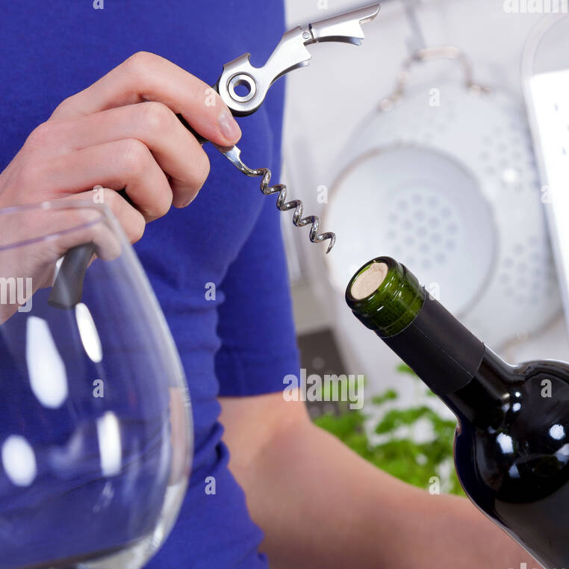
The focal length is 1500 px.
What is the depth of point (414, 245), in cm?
128.8
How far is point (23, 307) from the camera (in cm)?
39.9
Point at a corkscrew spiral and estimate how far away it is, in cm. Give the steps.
Position in the image: (281, 198)
Endpoints: (218, 147), (333, 246)
Apparent size = sqrt((333 - 218)^2 + (246 - 147)^2) = 152 px
Real size ≈ 5.9 cm
Distance from the camera = focal length * real size / apparent size = 1500 * 5.9 / 152 = 58.2 cm
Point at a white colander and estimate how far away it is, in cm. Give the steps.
Position in the image: (449, 202)
Endpoints: (389, 98), (526, 335)
Apparent size = sqrt((526 - 389)^2 + (335 - 98)^2) = 274 px
Real size ≈ 23.3 cm
Distance from the camera = focal length * real size / apparent size = 1500 * 23.3 / 274 = 127.6 cm
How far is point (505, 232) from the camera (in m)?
1.255
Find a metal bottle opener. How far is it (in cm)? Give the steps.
Position in the image: (241, 102)
Endpoints: (63, 308), (378, 3)
Apparent size = sqrt((378 - 63)^2 + (308 - 3)^2) = 438 px
Real size ≈ 15.5 cm
Distance from the camera = focal length * real size / apparent size = 1500 * 15.5 / 438 = 53.1 cm
